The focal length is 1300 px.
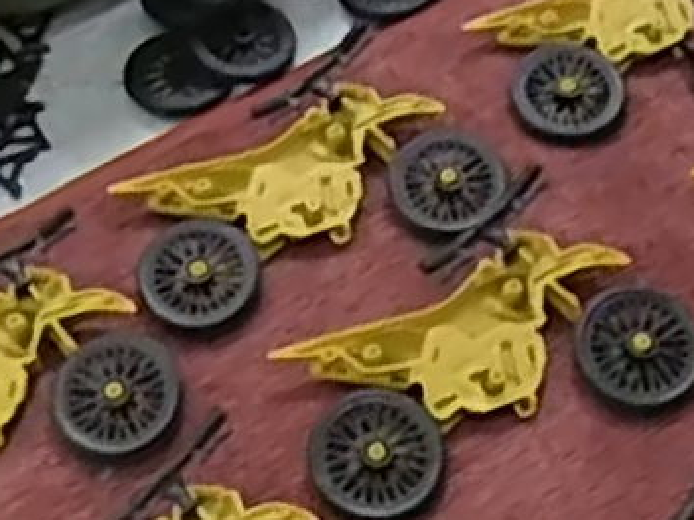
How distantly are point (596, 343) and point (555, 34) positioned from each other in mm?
122

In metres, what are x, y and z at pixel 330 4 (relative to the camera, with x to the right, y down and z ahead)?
(-0.006, -0.094, 0.475)

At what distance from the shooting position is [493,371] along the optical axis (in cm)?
37.9

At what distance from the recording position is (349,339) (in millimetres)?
381

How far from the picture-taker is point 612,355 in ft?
1.249

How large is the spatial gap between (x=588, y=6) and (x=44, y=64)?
19.5 centimetres

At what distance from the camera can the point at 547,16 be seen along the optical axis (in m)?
0.450

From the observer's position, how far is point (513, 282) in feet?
1.288

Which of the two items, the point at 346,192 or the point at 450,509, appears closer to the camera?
the point at 450,509

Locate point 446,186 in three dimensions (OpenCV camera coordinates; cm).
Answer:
(3.2, -2.4, 41.5)

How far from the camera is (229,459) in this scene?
1.227 ft

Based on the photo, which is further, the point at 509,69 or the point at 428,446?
the point at 509,69

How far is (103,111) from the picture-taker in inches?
17.85

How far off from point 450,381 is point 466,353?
0.39 inches

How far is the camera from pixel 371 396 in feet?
1.230

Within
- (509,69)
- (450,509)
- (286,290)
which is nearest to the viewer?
(450,509)

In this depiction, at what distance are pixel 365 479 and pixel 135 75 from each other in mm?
176

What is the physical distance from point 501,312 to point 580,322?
0.077 feet

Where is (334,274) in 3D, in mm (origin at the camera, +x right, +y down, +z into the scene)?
(-4, 5, 408)

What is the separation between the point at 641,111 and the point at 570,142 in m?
0.028

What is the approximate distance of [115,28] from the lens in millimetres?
474

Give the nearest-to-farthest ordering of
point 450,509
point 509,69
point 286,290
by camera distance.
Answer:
point 450,509
point 286,290
point 509,69

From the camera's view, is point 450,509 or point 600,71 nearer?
point 450,509
